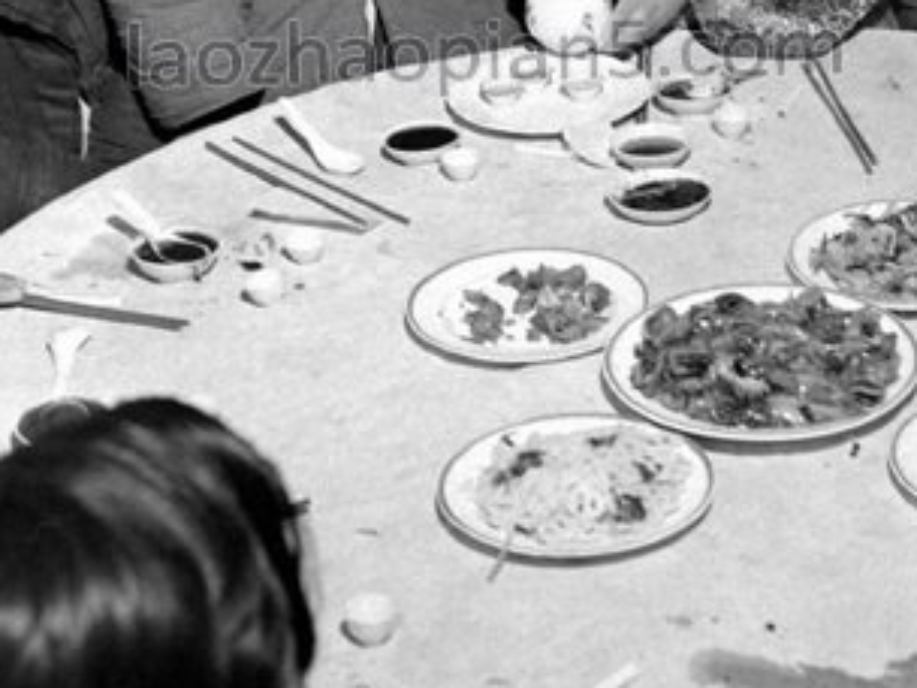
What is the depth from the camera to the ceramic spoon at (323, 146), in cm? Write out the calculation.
Edges: (275, 105), (360, 174)
Physical span across the line of sight ≈ 13.2 cm
Apparent span = √((360 - 275)² + (174 - 105)²) = 109 px
Focal length ≈ 2100 px
Distance from the camera = focal length × physical span / apparent span = 2100 × 13.2 / 109 = 254.3 cm
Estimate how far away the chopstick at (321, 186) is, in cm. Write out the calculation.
Edges: (233, 139), (409, 224)
Physical span across the line of sight ≈ 23.6 cm
Apparent span = √((409 - 233)² + (224 - 139)²) = 195 px
Distance from the camera = focal length × physical span / apparent span = 2100 × 23.6 / 195 = 254.2 cm
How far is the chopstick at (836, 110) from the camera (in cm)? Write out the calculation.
Edges: (809, 60), (873, 173)
Physical span across the line of sight ≈ 16.2 cm
Apparent span = √((873 - 809)² + (173 - 60)²) = 130 px
Distance from the camera = focal length × physical span / apparent span = 2100 × 16.2 / 130 = 261.7 cm
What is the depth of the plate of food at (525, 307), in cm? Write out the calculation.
Edges: (405, 307), (645, 307)
Physical span across the line of sight ≈ 24.8 cm
Apparent span = 645 - 405 = 240 px
Distance from the camera = focal length × physical span / apparent span = 2100 × 24.8 / 240 = 217.0 cm
